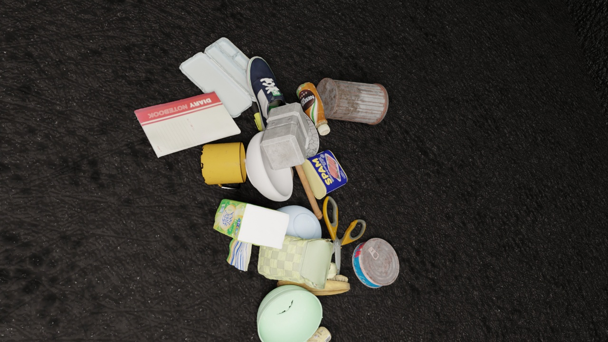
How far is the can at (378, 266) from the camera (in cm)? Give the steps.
Opposite edges: (376, 237), (376, 288)
Physical size across the line of sight ~ 13.9 cm
Apparent size = 288 - 237 = 51 px
Focal length ~ 440 px
Distance from the camera = focal length * physical size / apparent size = 440 * 13.9 / 51 = 119.9 cm
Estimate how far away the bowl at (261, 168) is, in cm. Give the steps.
Opposite edges: (248, 145), (288, 199)
Physical size across the line of sight ~ 16.5 cm
Apparent size = sqrt((288 - 248)**2 + (199 - 145)**2) = 67 px
Distance from the camera = focal length * physical size / apparent size = 440 * 16.5 / 67 = 108.4 cm
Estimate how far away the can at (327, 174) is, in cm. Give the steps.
Opposite edges: (313, 156), (333, 190)
Physical size across the line of sight ~ 11.0 cm
Apparent size = sqrt((333 - 313)**2 + (190 - 156)**2) = 39 px
Distance from the camera = focal length * physical size / apparent size = 440 * 11.0 / 39 = 124.1 cm
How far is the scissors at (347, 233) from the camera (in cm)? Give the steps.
Opposite edges: (324, 201), (340, 267)
Physical size across the line of sight ~ 18.7 cm
Apparent size = sqrt((340 - 324)**2 + (267 - 201)**2) = 68 px
Distance from the camera = focal length * physical size / apparent size = 440 * 18.7 / 68 = 121.0 cm
